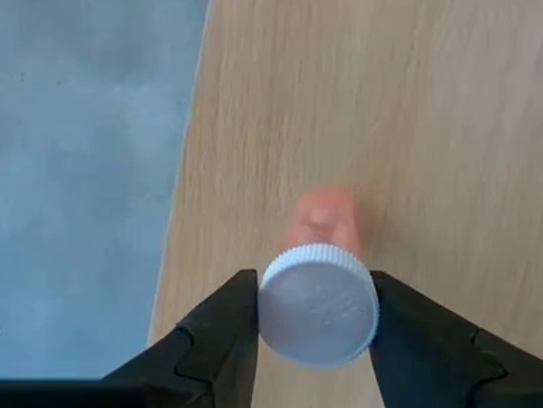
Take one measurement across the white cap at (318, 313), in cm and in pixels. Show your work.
True size ≈ 2.5 cm
Endpoints: (318, 244), (318, 367)
Size in the image = 367 - 244 = 123 px
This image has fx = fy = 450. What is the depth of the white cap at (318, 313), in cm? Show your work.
Distance = focal length × true size / size in the image = 450 × 2.5 / 123 = 9.1 cm
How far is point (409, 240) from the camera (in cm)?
14.5
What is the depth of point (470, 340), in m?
0.071
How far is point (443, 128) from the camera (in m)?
0.142
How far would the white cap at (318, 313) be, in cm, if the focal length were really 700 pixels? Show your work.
Distance = focal length × true size / size in the image = 700 × 2.5 / 123 = 14.2 cm
